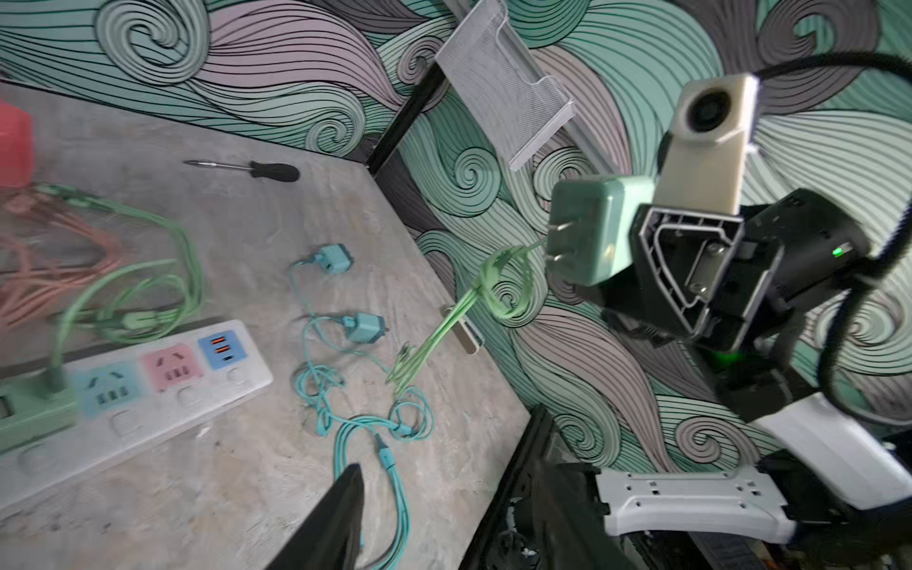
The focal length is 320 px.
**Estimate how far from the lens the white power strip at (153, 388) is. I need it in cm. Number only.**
26.7

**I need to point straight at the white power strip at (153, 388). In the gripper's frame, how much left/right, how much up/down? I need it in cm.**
left: 24.5 and down: 9.8

